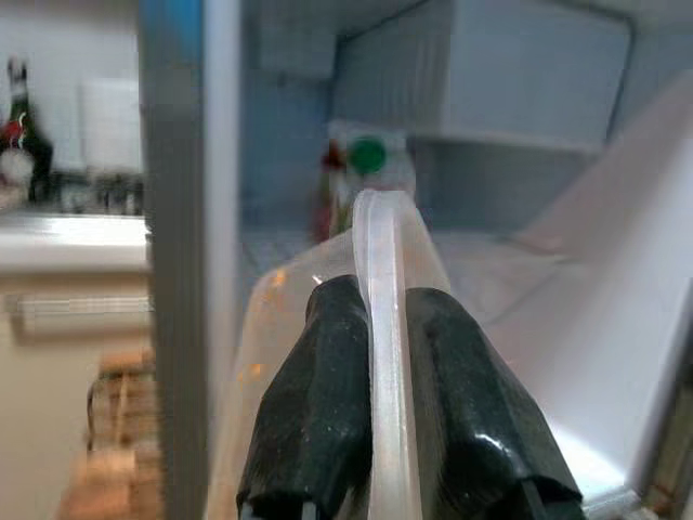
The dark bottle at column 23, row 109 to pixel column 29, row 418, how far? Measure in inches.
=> 23.2 in
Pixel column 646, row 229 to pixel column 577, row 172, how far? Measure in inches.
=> 3.3 in
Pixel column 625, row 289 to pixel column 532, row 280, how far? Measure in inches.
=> 3.9 in
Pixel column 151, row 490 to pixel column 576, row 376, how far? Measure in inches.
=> 16.2 in
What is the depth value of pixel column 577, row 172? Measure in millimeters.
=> 418 mm
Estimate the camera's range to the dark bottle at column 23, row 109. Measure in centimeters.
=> 81.8 cm
